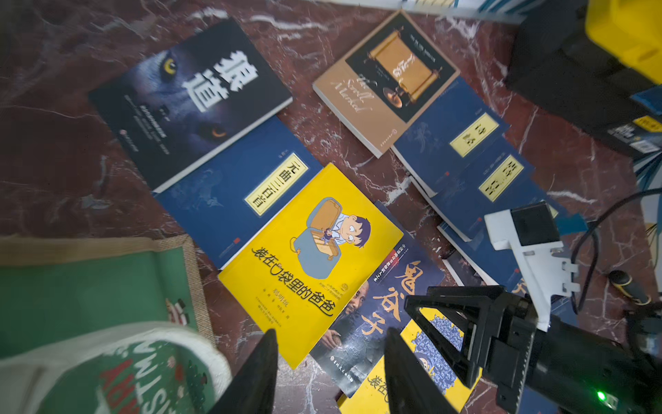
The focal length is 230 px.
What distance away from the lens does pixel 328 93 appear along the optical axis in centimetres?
34.9

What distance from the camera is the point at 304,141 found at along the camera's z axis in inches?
13.73

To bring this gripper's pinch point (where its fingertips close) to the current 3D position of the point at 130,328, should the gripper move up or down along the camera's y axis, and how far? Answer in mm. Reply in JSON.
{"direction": "down", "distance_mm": 23}

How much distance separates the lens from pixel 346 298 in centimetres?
29.6

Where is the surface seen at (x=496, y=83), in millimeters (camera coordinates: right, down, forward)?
(315, -218, 438)

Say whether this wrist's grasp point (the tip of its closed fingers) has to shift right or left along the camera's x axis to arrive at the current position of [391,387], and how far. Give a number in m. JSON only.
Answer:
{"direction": "right", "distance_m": 0.022}

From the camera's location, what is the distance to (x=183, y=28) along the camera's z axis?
1.074 ft

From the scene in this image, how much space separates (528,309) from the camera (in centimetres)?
18.8

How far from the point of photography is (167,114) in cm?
29.6

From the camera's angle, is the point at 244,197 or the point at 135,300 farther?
the point at 244,197

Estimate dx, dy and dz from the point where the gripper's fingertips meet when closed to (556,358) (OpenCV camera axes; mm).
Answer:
(164, 54, 73)

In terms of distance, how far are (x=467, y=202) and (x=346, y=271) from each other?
0.746ft

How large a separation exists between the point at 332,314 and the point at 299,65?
1.121 ft

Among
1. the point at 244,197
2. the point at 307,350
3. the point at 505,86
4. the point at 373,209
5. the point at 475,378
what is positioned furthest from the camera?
the point at 505,86

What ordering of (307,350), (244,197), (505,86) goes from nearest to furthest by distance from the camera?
(307,350)
(244,197)
(505,86)

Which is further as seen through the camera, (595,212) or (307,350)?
(595,212)

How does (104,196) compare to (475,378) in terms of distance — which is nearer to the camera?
(475,378)

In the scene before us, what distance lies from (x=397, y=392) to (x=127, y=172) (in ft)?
1.216

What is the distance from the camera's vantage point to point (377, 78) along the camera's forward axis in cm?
36.4

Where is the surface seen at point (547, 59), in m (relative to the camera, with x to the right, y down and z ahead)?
(0.343, -0.217, 0.364)

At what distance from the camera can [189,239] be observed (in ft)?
0.987

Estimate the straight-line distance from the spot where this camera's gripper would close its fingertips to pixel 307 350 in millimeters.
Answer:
211

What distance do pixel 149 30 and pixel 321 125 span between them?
26.3 cm

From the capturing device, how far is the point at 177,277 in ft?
0.934

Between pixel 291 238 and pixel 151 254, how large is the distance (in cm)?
15.2

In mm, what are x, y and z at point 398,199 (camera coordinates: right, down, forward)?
(109, -10, 372)

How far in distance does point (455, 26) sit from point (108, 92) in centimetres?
56.1
